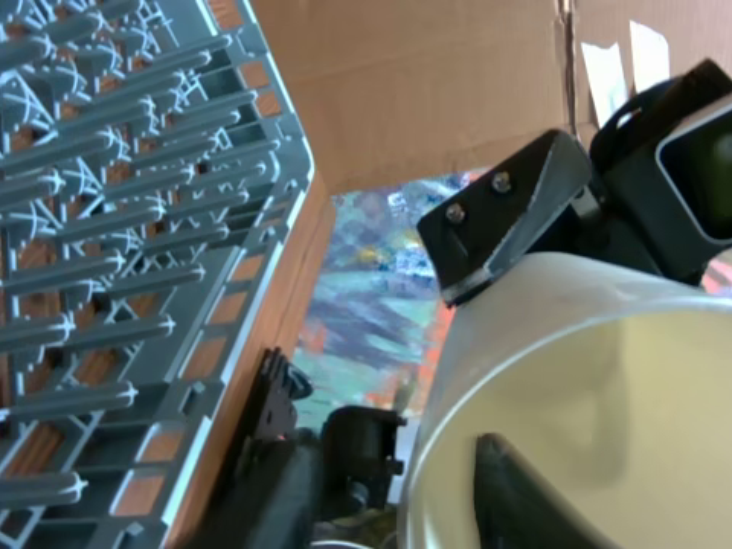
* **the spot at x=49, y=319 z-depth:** 25.1 centimetres.
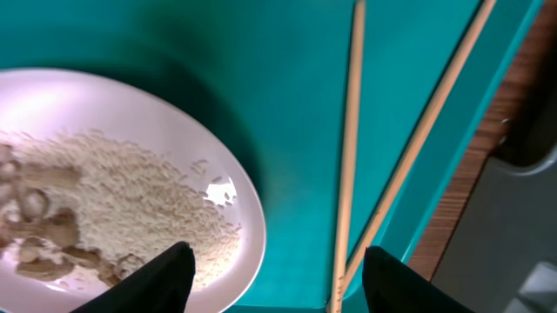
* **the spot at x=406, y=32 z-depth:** 14.1 centimetres.
